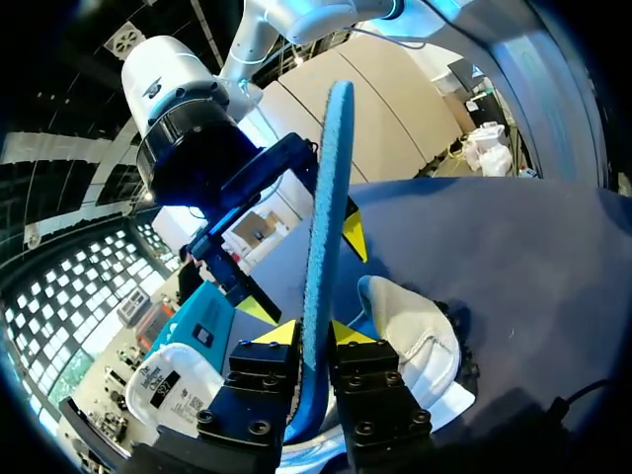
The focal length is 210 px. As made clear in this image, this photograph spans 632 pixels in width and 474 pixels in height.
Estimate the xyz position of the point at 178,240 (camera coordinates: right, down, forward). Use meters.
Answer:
(-1.652, -0.017, 2.151)

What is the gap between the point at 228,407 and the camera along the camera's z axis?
49 mm

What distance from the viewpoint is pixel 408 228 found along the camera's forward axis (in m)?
0.334

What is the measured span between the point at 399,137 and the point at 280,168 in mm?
2400

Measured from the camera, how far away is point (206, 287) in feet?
1.949

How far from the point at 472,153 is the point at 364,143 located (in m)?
1.153

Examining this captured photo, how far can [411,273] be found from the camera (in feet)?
0.826

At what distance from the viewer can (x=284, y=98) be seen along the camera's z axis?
172.9 cm

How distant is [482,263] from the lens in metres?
0.173

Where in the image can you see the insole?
(321, 258)

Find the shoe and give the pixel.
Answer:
[421,341]

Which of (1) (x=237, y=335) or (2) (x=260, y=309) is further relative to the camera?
(1) (x=237, y=335)

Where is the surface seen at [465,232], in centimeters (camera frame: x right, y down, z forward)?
(19.9, -1.2, 22.3)

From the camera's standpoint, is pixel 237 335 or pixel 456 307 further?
pixel 237 335

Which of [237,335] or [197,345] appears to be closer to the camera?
[197,345]

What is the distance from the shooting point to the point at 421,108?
6.233 feet

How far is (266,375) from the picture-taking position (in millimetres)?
67

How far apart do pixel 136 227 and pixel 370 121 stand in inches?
268.13

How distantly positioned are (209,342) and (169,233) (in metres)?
2.310
